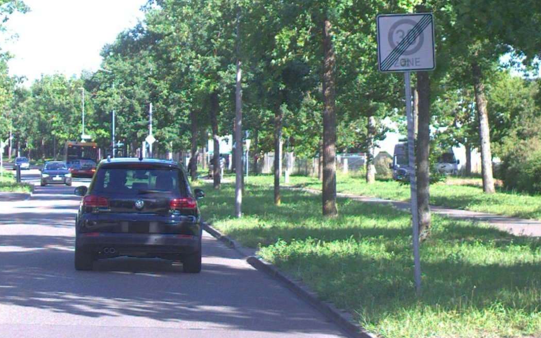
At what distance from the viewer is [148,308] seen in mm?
19187

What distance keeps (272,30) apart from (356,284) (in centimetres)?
2402

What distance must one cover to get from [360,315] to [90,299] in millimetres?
3871

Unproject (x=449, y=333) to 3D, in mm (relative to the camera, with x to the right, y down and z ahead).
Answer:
(1546, 1404, 15253)

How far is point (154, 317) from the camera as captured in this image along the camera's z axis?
1827 centimetres

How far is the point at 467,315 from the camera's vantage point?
1590 cm

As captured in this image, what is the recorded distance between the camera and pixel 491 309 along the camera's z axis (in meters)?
16.4

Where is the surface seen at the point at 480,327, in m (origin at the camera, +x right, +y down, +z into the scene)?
(1.83, 1.37, 15.44)

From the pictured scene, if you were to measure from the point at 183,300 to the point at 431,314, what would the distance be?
16.6ft

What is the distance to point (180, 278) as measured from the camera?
24534 mm

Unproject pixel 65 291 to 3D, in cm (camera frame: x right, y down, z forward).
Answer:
(-248, 148, 2120)

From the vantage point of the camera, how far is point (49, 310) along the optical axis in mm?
18757

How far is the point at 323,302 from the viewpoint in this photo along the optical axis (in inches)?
814

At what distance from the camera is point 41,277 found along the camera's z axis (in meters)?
24.0

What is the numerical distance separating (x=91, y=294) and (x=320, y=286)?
2.84 metres

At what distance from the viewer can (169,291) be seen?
21769 mm

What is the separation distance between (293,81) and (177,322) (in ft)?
107
